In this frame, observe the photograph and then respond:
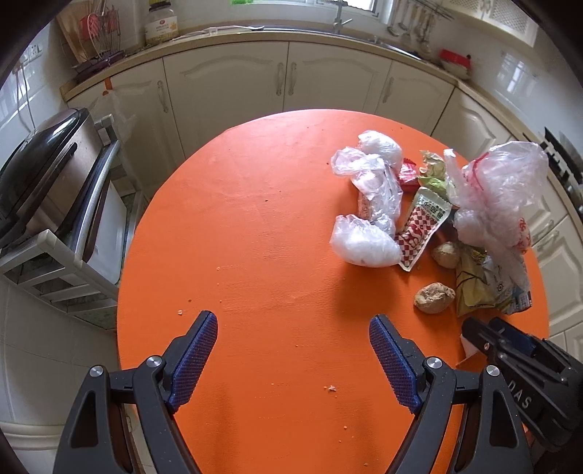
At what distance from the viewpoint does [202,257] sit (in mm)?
167

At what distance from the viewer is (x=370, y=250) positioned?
146mm

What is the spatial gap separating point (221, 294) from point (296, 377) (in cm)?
7.7

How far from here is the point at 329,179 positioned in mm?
216

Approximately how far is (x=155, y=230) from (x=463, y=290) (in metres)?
0.277

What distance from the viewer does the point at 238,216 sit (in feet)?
0.613

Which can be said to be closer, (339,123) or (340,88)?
(339,123)

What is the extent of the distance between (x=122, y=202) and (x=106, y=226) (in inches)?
5.52

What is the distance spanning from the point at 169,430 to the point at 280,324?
0.361 feet

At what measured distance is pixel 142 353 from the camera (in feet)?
0.415

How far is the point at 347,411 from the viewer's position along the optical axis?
0.404 ft

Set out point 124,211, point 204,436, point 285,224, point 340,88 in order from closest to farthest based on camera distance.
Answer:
point 204,436 → point 285,224 → point 124,211 → point 340,88

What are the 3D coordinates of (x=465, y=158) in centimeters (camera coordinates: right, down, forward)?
(84.3, -47.3, 78.8)

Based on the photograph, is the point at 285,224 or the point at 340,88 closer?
the point at 285,224

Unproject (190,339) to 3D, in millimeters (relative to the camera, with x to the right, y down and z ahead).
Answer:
(-44, 36, 86)

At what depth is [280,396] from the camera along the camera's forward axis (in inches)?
4.96

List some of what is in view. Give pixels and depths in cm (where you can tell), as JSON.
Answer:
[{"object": "dark appliance", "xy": [40, 171]}, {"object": "round orange table", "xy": [255, 226], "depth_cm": 18.3}, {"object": "red-checked sachet", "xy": [419, 226], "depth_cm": 17.0}]

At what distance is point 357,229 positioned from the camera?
0.492 ft
